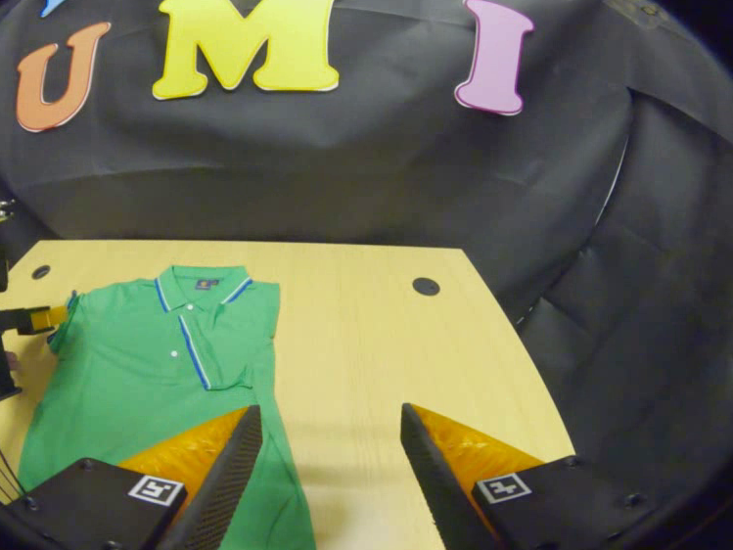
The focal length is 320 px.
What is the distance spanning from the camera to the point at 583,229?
0.723m

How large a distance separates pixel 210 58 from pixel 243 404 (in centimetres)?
63.1

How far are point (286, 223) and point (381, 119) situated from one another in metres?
0.309

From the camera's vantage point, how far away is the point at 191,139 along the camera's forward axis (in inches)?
18.65

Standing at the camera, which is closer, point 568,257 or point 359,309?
point 359,309

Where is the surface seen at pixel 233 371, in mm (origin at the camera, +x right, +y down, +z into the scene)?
(-169, 143, 364)

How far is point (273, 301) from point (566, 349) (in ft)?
2.816

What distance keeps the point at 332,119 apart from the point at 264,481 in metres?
0.617

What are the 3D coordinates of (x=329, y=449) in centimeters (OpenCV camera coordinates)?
(-3.5, 22.1, 30.0)

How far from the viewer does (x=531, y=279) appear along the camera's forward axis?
32.73 inches

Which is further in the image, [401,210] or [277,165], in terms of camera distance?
[401,210]

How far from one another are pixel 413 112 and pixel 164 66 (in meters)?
0.480

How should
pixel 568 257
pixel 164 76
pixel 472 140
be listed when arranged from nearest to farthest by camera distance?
pixel 164 76
pixel 472 140
pixel 568 257

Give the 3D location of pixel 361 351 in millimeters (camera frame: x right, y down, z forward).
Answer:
(-5, 125, 439)

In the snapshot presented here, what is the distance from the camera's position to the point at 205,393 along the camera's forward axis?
0.330 meters

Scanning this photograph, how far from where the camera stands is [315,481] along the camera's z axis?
26.3 cm

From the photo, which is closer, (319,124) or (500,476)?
(500,476)

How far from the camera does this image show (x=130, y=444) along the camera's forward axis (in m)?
0.237

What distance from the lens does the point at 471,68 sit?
446mm

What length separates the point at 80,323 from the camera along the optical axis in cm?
36.2

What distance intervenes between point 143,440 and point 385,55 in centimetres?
74.6

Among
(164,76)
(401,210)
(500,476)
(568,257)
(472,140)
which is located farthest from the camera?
(568,257)

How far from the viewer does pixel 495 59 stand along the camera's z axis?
1.410 feet
